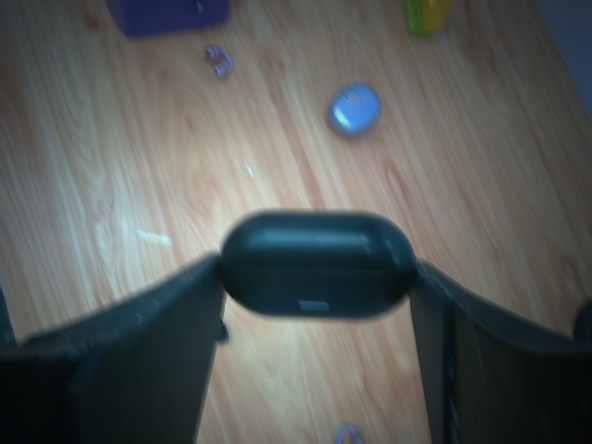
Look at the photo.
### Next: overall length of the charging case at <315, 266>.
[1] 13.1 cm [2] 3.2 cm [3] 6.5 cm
3

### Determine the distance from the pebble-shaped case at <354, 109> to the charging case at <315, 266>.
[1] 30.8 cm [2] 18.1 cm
1

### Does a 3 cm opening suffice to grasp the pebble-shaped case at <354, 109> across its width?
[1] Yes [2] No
2

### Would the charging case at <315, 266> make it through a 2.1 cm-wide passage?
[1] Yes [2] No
2

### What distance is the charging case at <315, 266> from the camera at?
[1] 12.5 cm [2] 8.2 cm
1

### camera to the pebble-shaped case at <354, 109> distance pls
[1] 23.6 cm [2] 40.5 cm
2

